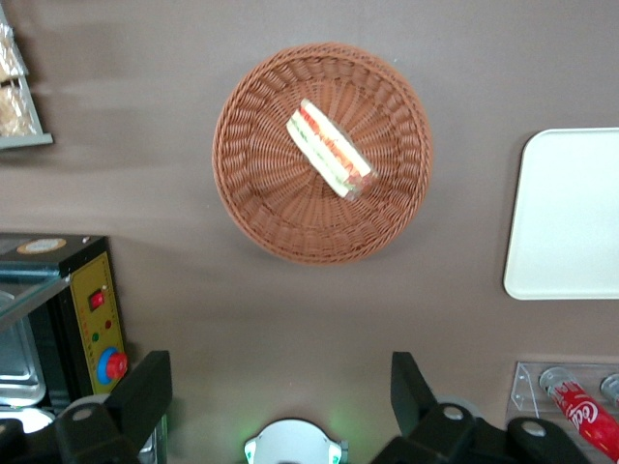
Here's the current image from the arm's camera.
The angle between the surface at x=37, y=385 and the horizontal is 9°.
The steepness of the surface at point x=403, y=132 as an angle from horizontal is 60°.
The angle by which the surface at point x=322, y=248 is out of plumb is 42°.
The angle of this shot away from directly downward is 18°.
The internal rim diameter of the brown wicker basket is 27.4 cm.
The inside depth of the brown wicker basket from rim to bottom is 4.6 cm.
